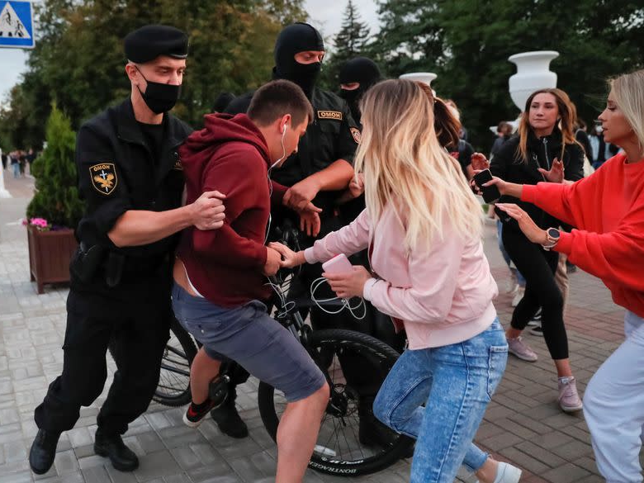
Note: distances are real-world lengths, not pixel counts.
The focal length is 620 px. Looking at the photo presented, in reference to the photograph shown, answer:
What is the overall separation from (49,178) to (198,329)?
17.5 feet

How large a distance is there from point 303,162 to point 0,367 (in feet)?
9.81

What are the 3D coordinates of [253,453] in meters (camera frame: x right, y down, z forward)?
(-0.38, 1.17, 3.42)

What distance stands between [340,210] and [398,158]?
5.70ft

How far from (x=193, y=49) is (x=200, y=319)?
2409 cm

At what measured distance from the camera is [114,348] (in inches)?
131

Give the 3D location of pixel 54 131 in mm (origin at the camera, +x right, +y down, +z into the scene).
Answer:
(-3057, -1257, 7121)

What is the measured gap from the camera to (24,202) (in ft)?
62.2

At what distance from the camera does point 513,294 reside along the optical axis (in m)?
6.77

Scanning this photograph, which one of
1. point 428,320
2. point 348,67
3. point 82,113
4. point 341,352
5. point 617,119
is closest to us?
point 428,320

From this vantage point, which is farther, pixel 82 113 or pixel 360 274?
pixel 82 113

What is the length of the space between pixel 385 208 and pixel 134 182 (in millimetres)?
1184

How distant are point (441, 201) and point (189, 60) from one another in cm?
2407

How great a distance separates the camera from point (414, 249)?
82.3 inches

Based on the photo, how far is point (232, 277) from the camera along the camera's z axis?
8.57 ft

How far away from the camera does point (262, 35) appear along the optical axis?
85.3 feet

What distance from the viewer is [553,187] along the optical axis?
123 inches

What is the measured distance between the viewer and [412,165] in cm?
212

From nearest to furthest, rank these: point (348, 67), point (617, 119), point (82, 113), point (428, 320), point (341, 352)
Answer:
point (428, 320)
point (617, 119)
point (341, 352)
point (348, 67)
point (82, 113)

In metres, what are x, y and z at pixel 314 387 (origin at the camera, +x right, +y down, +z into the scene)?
(-0.03, 0.63, 2.68)

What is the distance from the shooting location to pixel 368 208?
2.26 meters

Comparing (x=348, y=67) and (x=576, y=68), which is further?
(x=576, y=68)

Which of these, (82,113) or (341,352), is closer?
(341,352)
